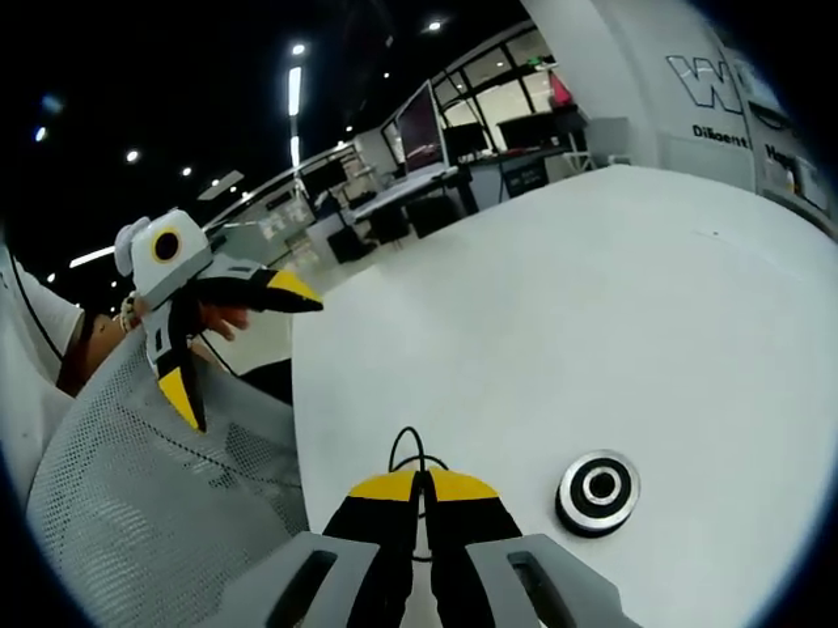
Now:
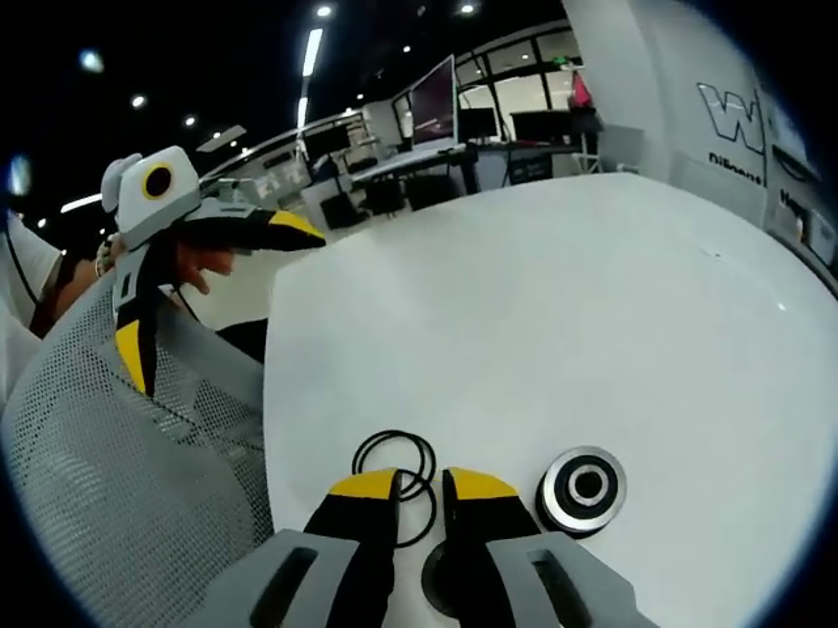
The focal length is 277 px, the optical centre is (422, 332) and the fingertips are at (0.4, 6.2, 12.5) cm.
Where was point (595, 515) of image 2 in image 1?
[609, 514]
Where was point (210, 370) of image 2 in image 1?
[238, 414]
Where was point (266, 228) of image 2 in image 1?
[266, 291]
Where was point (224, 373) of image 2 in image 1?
[253, 416]
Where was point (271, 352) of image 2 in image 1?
[298, 391]
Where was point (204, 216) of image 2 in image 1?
[214, 275]
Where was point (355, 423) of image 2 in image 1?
[379, 448]
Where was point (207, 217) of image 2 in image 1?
[216, 277]
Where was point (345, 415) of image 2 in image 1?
[370, 442]
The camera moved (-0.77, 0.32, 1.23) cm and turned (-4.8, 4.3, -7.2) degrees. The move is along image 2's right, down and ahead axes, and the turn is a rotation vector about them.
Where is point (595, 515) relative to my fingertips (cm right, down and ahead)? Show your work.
Same point in image 1: (609, 514)
Lens distortion: too large to triangulate
Depth ≈ 8.1 cm
Right of the camera ≈ 7.4 cm
Down from the camera ≈ 7.8 cm
Offset = (right, down, depth) - fingertips = (7.4, 7.8, 8.1) - (0.4, 6.2, 12.5) = (7.0, 1.6, -4.4) cm
Would the fingertips close on that exact spot? no
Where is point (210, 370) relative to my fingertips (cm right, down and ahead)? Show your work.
Same point in image 1: (238, 414)
Lens distortion: too large to triangulate
Depth ≈ 19.9 cm
Right of the camera ≈ -19.6 cm
Down from the camera ≈ 3.5 cm
Offset = (right, down, depth) - fingertips = (-19.6, 3.5, 19.9) - (0.4, 6.2, 12.5) = (-20.0, -2.7, 7.4) cm
Would the fingertips close on that exact spot? no
